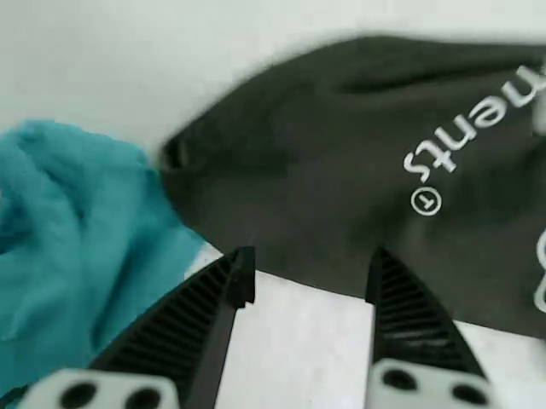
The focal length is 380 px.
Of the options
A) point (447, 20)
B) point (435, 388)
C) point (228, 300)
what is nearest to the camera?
point (435, 388)

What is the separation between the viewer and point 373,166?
167 millimetres

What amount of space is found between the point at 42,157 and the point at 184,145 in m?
0.056

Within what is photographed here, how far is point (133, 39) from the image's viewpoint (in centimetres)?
16.2

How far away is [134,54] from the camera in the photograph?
0.534 ft

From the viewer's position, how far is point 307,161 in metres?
0.168

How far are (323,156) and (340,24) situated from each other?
0.053 metres

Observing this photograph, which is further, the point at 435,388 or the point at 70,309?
the point at 70,309

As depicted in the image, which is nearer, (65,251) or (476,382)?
(476,382)

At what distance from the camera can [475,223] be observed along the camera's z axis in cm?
17.1

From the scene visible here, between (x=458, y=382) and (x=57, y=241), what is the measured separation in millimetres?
152

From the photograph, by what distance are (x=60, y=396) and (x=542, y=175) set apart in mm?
184

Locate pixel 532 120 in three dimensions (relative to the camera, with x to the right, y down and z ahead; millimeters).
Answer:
(108, -35, 160)

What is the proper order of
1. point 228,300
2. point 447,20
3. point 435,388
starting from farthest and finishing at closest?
point 447,20, point 228,300, point 435,388

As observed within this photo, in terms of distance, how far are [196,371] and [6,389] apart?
146 mm

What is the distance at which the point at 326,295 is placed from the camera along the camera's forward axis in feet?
0.597

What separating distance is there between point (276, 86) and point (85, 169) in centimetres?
8.4

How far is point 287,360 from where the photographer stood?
19.2 centimetres

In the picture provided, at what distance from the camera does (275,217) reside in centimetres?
17.4

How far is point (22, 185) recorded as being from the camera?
15.6 cm

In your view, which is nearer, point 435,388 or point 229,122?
point 435,388

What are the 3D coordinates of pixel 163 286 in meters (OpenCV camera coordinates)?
(-0.048, 0.036, 0.170)

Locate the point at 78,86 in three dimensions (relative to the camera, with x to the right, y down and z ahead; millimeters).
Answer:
(-83, -51, 166)
